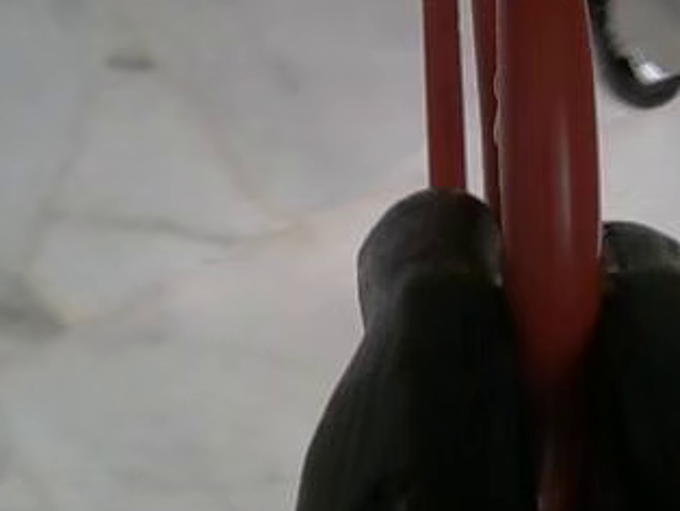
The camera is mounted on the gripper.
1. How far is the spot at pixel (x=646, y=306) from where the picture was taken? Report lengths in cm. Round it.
7 centimetres
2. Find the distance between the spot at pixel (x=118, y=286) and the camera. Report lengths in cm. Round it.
72 centimetres
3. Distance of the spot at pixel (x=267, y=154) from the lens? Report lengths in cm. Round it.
65 centimetres
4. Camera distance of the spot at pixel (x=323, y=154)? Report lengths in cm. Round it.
65 centimetres
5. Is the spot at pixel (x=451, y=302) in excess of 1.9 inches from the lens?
Yep
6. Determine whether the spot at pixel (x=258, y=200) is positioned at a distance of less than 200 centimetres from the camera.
Yep
